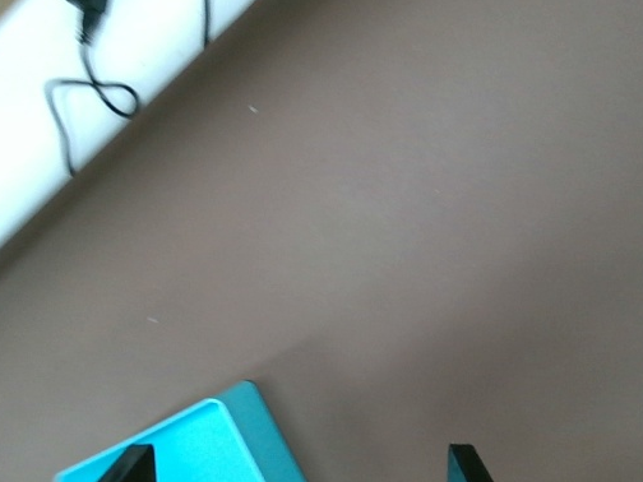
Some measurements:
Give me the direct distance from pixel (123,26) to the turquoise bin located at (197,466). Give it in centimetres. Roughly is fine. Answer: 55 centimetres
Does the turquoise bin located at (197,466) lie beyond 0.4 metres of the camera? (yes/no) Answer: yes
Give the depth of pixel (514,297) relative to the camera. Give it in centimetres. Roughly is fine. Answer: 54 centimetres
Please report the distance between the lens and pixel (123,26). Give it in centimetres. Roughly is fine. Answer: 60 centimetres
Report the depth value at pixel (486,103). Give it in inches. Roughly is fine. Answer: 21 inches
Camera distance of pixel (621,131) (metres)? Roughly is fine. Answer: 0.51 metres
